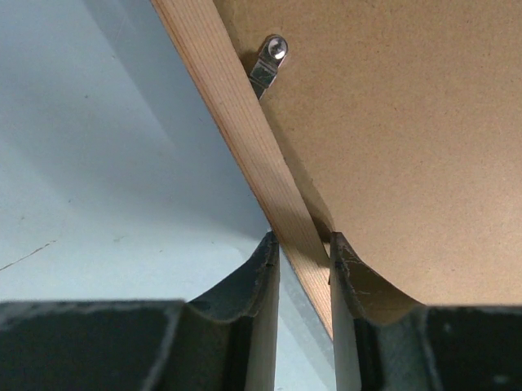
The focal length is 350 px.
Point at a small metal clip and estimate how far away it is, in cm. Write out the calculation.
Position in the image: (274, 49)
Endpoints: (254, 90), (281, 37)
Size in the image = sqrt((281 - 254)^2 + (90 - 37)^2) = 59 px
Real size: about 1.9 cm
Distance = focal length * real size / size in the image = 350 * 1.9 / 59 = 11.3 cm
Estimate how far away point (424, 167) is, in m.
0.15
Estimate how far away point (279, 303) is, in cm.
7.6
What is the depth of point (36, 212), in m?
0.12
